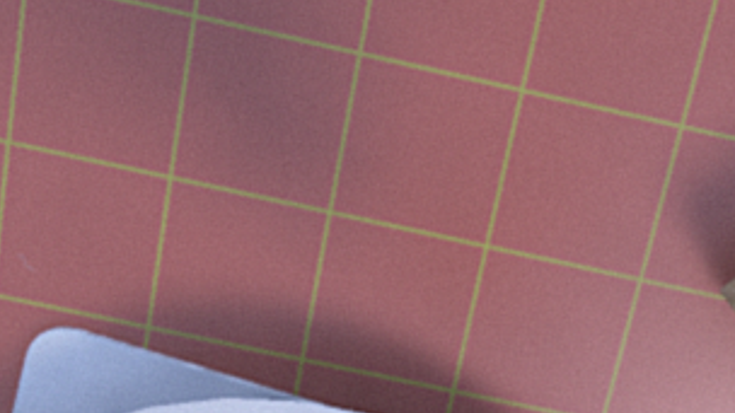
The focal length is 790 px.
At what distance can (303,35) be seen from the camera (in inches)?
9.33

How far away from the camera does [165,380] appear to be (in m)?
0.265

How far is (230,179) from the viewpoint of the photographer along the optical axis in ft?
0.820

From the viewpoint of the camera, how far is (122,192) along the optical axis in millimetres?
256

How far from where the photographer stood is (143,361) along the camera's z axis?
26.5 centimetres

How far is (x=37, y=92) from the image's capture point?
0.834ft

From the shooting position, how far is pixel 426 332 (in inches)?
9.83

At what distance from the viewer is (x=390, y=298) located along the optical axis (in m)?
0.249

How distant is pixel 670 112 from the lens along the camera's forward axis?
0.732ft
